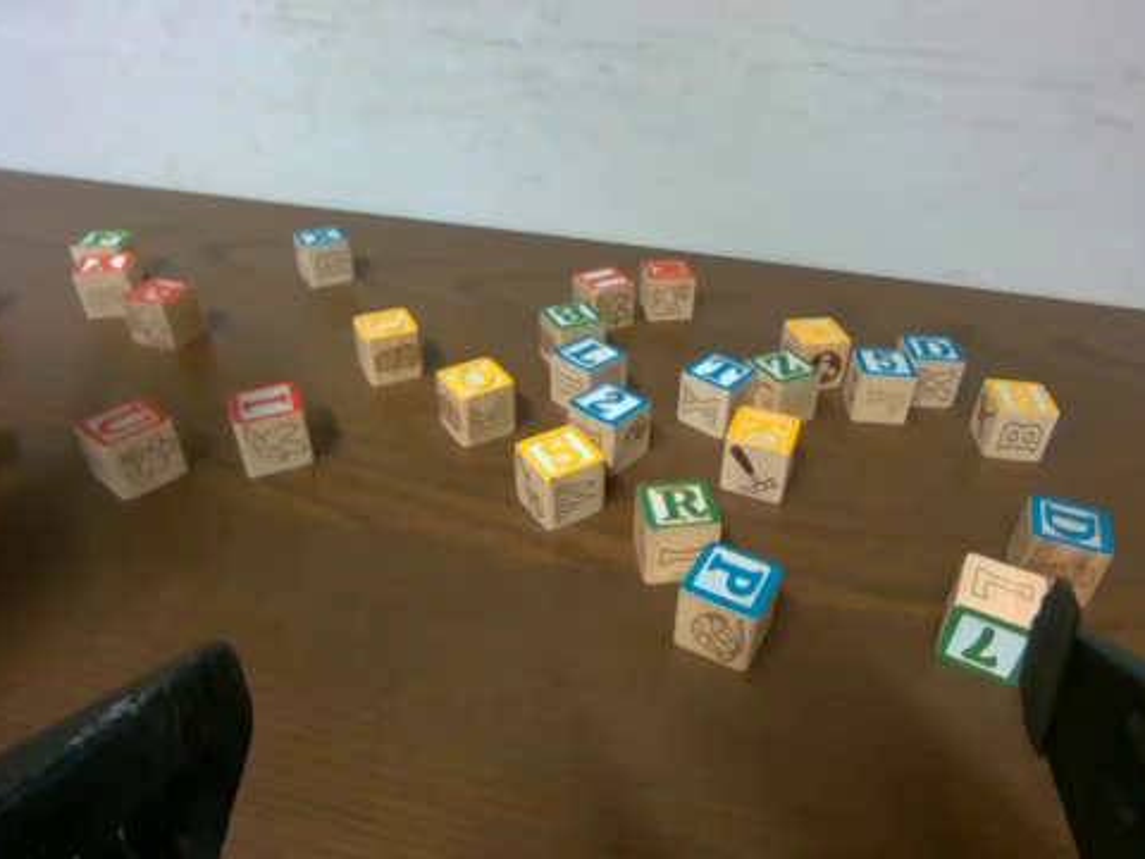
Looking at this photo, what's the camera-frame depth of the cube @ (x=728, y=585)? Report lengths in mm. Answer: Maybe 278mm.
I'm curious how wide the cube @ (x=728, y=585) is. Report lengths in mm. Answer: Looks like 33mm.
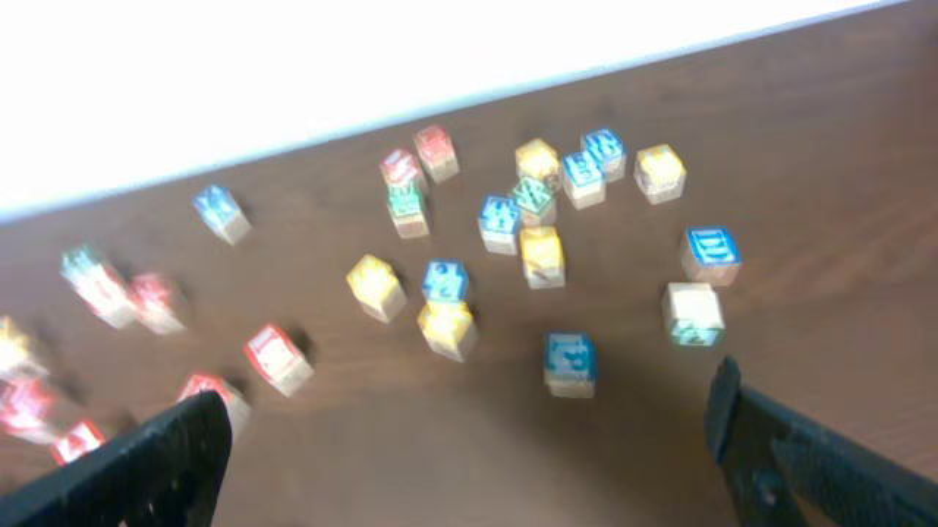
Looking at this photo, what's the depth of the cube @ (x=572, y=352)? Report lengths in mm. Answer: Maybe 334mm.
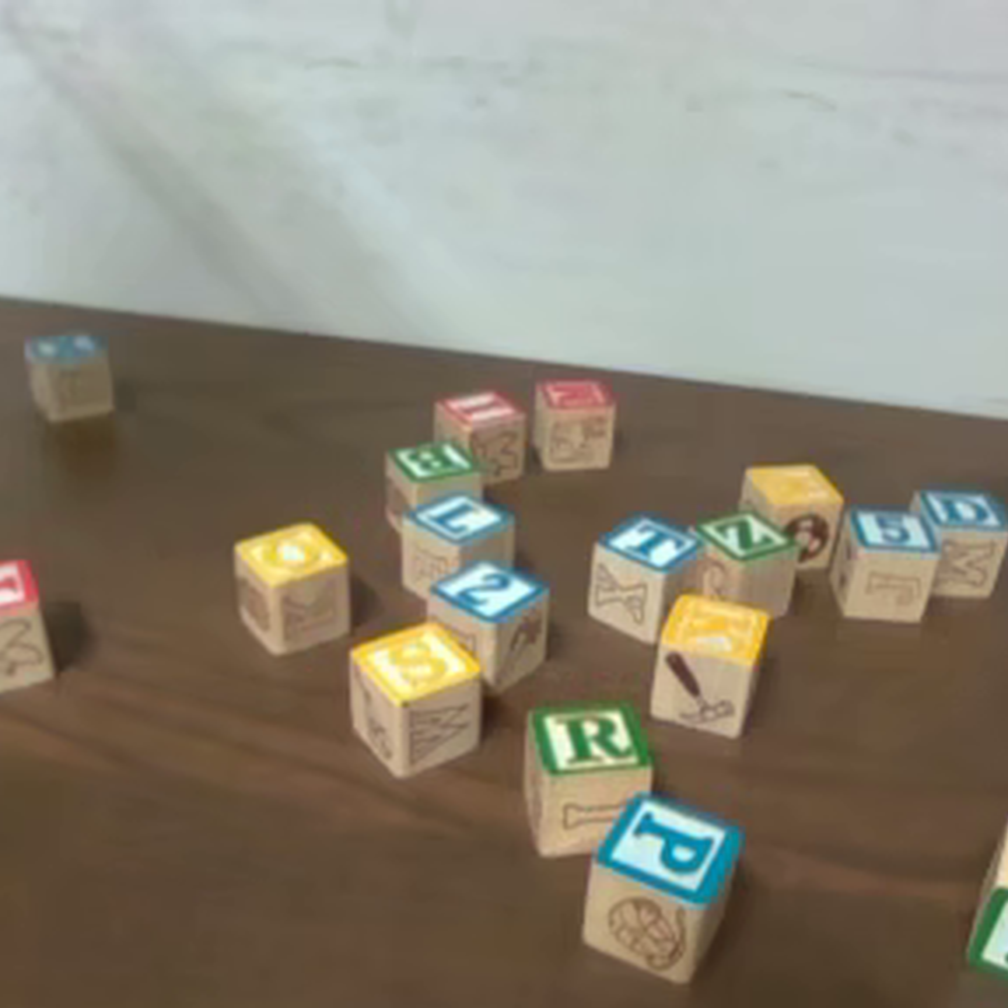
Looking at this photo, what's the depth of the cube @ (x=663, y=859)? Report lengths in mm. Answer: Maybe 278mm.
